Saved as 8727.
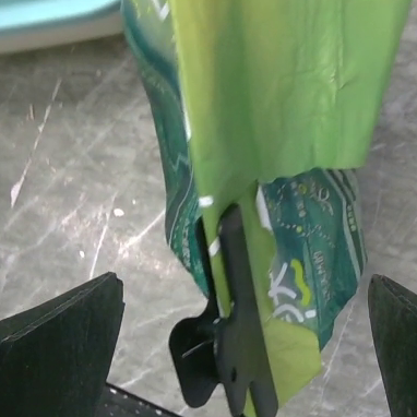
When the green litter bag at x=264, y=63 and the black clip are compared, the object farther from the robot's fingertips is the green litter bag.
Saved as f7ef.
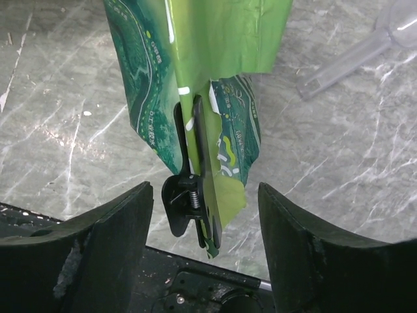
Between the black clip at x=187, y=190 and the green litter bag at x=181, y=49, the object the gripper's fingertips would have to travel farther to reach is the green litter bag.
